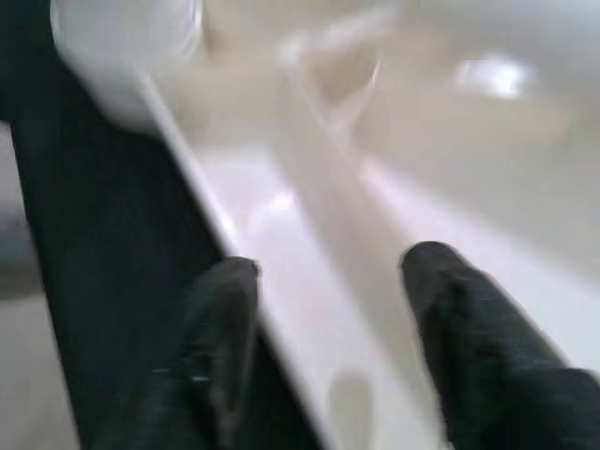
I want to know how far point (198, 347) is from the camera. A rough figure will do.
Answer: 7 cm.
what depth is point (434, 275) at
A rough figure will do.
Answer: 8 cm.
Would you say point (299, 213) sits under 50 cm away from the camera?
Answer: Yep.
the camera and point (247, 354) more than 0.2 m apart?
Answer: Nope.
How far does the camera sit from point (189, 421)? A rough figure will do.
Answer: 6 cm.
